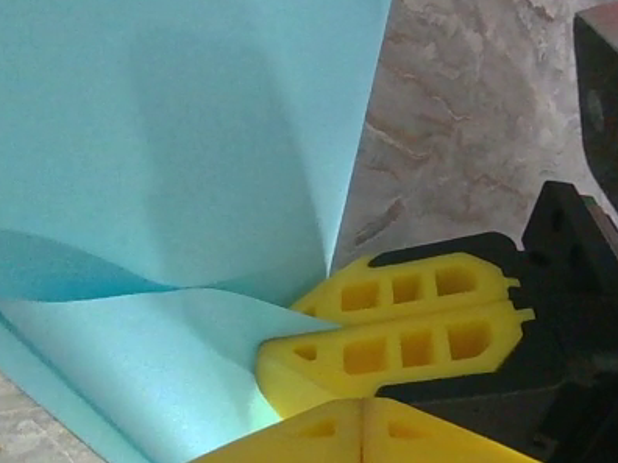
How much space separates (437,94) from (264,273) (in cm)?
8.7

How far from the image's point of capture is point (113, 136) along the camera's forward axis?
0.391 feet

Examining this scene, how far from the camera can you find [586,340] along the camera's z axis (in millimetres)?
127

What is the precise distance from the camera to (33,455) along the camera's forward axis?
0.12 meters

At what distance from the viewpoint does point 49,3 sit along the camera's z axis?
0.10 metres

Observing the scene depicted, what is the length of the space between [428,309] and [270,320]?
3.8 centimetres

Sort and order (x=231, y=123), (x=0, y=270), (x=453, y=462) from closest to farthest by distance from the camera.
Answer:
(x=453, y=462) < (x=0, y=270) < (x=231, y=123)

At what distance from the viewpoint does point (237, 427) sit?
15.3 cm

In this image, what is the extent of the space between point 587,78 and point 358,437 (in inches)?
3.59

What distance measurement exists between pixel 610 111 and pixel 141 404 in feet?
0.37

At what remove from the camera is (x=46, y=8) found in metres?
0.10

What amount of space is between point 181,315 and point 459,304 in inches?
2.50

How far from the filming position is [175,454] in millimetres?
142

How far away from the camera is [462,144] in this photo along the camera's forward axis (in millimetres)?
213

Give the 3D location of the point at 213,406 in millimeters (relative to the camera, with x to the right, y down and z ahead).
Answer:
(-22, 41, 147)

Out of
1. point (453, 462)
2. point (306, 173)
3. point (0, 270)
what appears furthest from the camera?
point (306, 173)

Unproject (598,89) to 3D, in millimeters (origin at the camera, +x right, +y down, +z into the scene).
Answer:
(59, -29, 120)

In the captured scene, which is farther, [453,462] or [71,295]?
[71,295]

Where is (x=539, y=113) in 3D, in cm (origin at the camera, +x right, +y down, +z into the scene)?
(9.9, -5.1, 25.4)

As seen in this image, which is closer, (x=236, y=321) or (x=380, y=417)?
(x=380, y=417)

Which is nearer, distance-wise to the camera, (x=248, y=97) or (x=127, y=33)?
(x=127, y=33)

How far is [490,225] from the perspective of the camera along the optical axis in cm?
24.3
